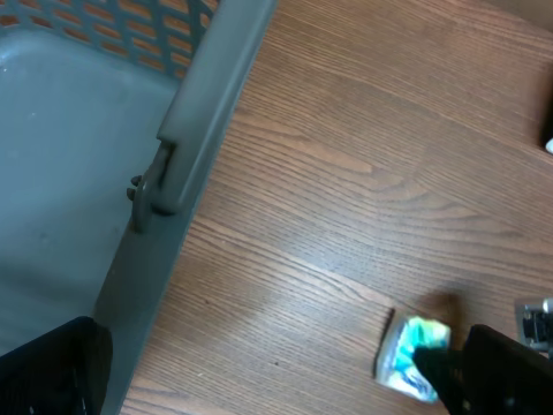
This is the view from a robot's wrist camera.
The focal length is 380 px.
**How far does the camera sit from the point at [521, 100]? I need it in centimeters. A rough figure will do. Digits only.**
43

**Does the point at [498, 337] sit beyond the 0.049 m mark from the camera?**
Yes

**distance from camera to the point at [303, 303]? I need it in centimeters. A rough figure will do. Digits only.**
38

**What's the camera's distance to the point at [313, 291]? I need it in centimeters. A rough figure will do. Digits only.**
38

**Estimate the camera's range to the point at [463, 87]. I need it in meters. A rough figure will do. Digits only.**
0.43

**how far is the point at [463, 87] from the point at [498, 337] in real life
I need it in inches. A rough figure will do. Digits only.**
17

